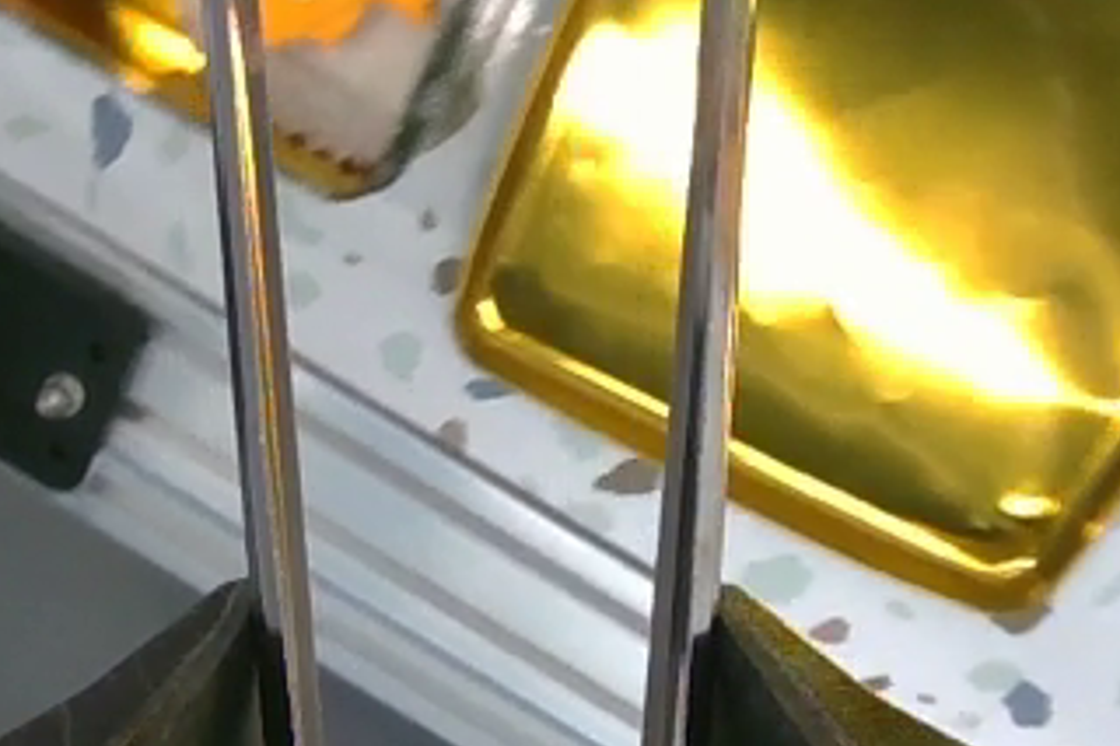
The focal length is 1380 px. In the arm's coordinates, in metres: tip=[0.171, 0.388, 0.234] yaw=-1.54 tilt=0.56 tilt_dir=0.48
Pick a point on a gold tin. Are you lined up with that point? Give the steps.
Gold tin: pixel (1072, 89)
Where the gripper would land: (725, 208)
Error right in the image ≈ 0.078 m
Error up in the image ≈ 0.033 m
Image right, in the arm's axes = (cos(yaw), sin(yaw)) = (cos(-1.54), sin(-1.54)) = (0.031, -1.000)
Image up, in the arm's axes = (-sin(yaw), cos(yaw)) = (1.000, 0.031)
Move = error right * image right + error up * image up = 0.078 * (0.031, -1.000) + 0.033 * (1.000, 0.031) = (0.035, -0.077) m
Target = tip + move = (0.171, 0.388) + (0.035, -0.077) = (0.206, 0.311) m
Distance to move = sqrt(0.035^2 + (-0.077)^2) = 0.085 m
Lined up (within 0.02 m)? 0.085 >= 0.02, so no
